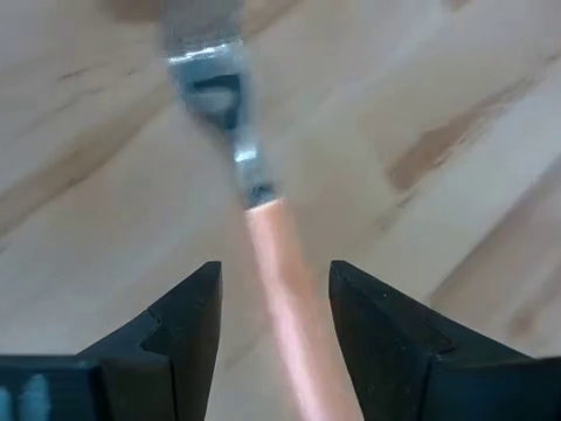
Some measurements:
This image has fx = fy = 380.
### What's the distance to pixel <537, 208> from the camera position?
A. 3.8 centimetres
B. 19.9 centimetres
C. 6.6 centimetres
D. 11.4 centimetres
B.

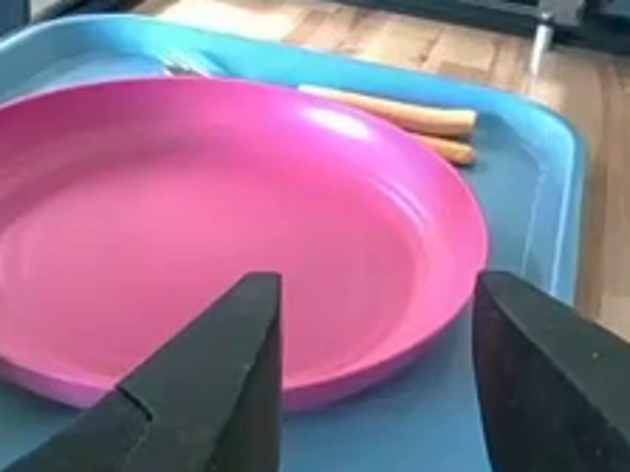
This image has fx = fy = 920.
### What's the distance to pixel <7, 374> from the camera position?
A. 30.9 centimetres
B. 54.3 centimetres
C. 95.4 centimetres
A.

